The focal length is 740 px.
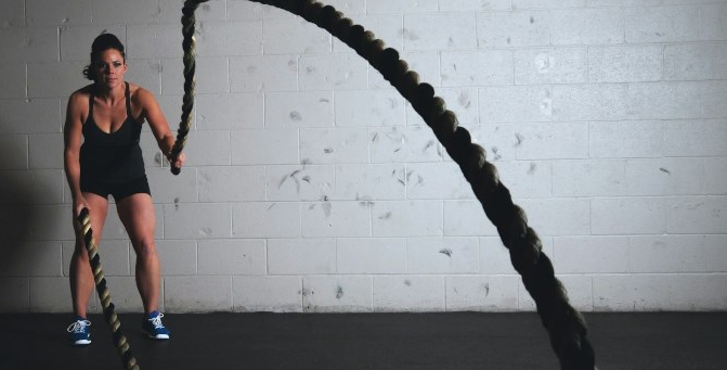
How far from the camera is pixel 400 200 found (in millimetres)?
3841

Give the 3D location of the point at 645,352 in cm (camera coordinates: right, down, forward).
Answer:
(110, 65, 286)

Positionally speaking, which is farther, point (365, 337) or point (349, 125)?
point (349, 125)

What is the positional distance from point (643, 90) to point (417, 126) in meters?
1.15

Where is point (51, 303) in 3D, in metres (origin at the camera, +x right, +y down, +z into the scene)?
(-1.71, 0.65, 4.02)

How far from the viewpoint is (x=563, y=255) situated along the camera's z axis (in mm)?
3790

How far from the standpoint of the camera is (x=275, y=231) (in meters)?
3.91

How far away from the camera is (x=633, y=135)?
3758 mm

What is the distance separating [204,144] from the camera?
395cm

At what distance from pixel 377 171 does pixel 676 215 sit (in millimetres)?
1539

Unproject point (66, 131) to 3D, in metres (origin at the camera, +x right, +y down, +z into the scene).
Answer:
(-1.26, -0.22, 3.14)

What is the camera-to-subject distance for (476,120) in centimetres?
380

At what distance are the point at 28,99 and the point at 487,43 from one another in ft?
8.12

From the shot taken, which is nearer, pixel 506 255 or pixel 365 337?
pixel 365 337

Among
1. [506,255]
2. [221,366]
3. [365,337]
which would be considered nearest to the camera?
[221,366]

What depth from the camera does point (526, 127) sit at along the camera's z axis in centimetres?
379

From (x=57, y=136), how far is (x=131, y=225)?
1.11m

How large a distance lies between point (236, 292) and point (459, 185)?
1313 mm

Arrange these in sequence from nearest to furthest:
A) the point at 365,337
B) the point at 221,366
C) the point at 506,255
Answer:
the point at 221,366 → the point at 365,337 → the point at 506,255

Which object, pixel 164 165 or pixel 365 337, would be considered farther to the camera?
pixel 164 165

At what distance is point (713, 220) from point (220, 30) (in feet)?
8.94

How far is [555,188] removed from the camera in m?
3.79

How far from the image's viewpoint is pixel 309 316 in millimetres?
3806
